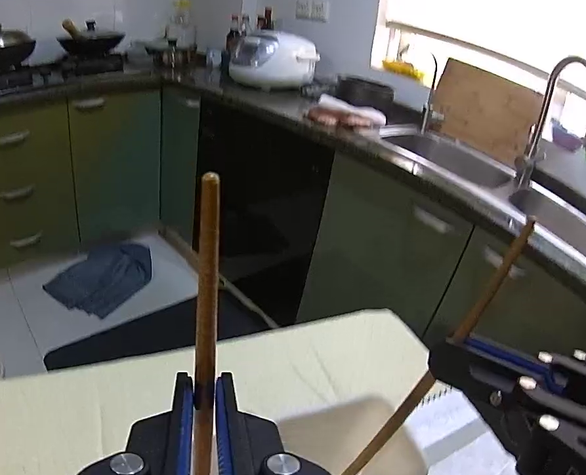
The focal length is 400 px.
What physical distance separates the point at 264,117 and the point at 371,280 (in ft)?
1.801

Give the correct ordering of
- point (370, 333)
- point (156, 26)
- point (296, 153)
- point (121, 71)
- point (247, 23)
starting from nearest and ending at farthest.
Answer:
point (370, 333), point (296, 153), point (121, 71), point (247, 23), point (156, 26)

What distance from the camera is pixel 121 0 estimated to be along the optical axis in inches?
65.27

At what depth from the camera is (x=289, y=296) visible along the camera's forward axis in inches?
51.65

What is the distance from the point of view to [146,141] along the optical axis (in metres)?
1.572

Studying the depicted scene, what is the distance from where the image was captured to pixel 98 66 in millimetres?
1442

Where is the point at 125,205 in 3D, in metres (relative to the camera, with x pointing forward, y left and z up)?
(1.653, 0.721, 0.152)

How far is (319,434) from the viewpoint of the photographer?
211 millimetres

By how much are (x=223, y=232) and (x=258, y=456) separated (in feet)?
4.707

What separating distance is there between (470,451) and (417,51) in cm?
139.1

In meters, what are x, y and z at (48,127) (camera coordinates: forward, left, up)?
(1.233, 0.856, 0.431)

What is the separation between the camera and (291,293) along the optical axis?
1.301 metres

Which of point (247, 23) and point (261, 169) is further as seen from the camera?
point (247, 23)

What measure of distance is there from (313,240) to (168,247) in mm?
932

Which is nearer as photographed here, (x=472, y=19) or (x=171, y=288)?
(x=472, y=19)

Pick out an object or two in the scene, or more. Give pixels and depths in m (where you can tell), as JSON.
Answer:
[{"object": "white holder", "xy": [363, 441]}, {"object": "rice cooker", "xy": [275, 58], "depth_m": 1.315}]

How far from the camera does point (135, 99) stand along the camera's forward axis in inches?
56.92

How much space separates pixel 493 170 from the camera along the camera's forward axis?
1087mm
